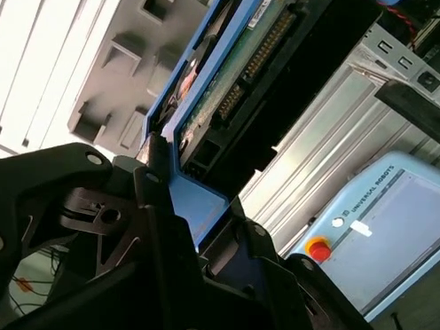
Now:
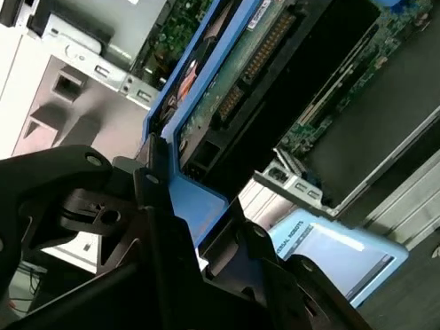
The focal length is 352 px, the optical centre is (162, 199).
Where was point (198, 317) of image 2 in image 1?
on the gripper
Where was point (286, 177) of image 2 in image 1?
[438, 84]
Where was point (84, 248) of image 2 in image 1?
hidden
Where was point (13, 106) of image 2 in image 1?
[85, 36]
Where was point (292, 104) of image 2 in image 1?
moved
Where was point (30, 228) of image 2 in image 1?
on the gripper
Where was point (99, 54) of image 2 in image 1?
out of view
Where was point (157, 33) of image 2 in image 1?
out of view
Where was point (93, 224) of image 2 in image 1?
on the gripper
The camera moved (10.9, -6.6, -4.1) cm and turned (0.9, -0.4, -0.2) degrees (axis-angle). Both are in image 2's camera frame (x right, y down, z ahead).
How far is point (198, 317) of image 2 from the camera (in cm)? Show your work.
In image 1: it moves with the camera, so can't triangulate
Depth by eye: about 7.2 cm
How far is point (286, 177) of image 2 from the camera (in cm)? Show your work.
In image 1: (438, 84)
Lens distortion: too large to triangulate
Depth by eye: about 31.6 cm
